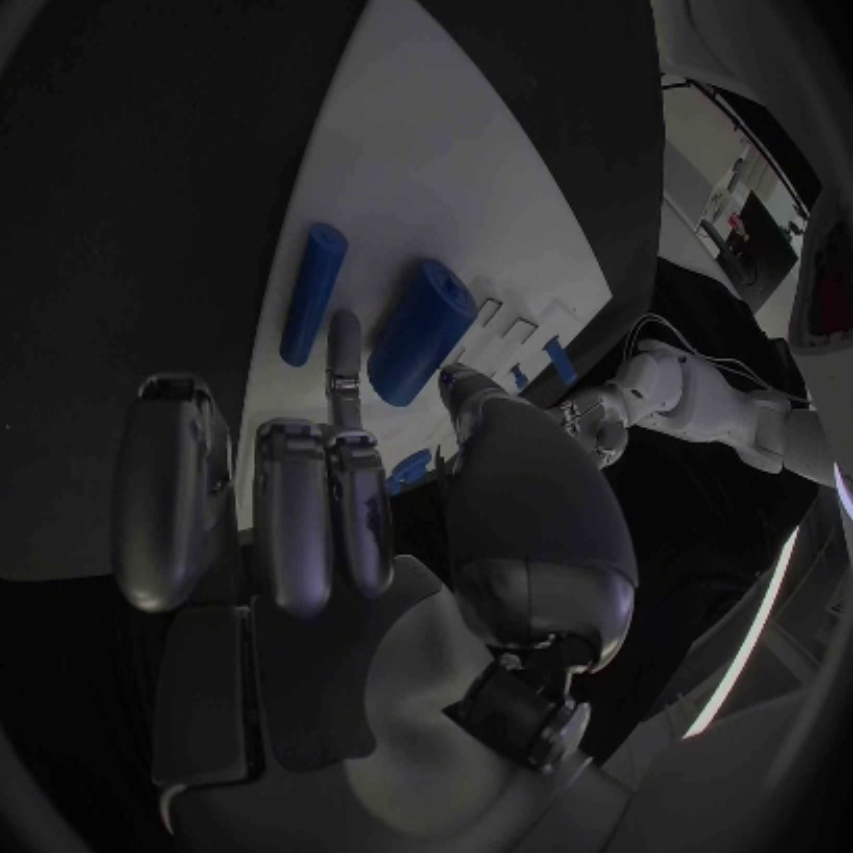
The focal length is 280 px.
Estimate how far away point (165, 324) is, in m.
0.079
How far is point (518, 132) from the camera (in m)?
0.079
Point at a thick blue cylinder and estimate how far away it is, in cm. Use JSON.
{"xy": [418, 328], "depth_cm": 10.7}
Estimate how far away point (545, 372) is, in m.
0.399
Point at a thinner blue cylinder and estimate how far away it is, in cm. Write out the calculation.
Position in the image: (315, 295)
Edge pixels: (294, 366), (331, 227)
Apparent size = sqrt((331 - 294)^2 + (366 - 227)^2) = 144 px
Actual size ≈ 4.7 cm
Distance from the camera = focal length * actual size / apparent size = 280 * 4.7 / 144 = 9.1 cm
